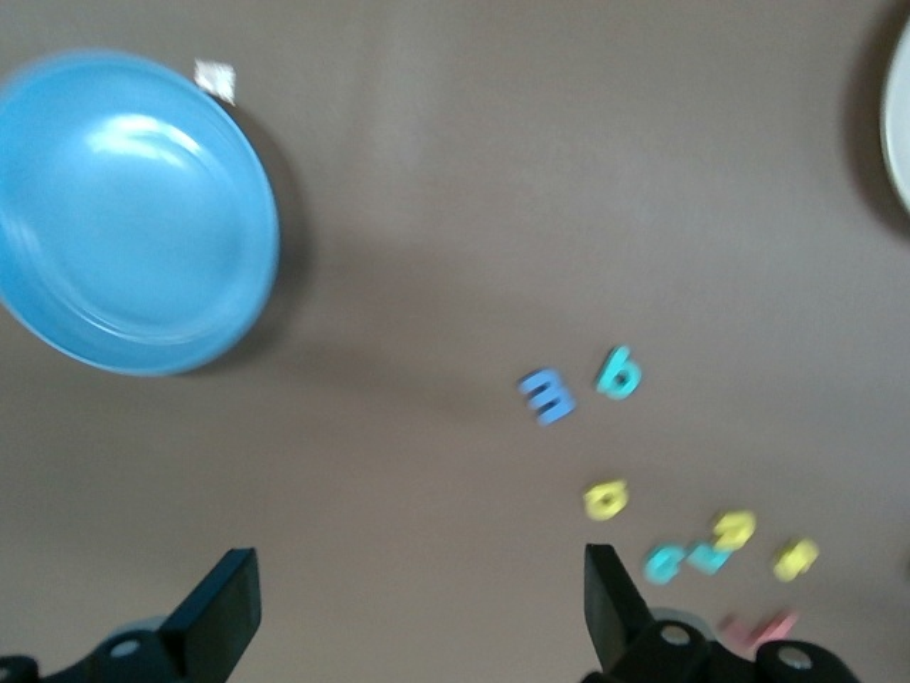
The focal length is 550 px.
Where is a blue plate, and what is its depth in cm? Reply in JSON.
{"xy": [128, 215], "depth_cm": 36.6}
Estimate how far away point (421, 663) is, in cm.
44.9
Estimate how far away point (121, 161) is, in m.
0.36
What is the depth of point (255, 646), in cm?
45.0
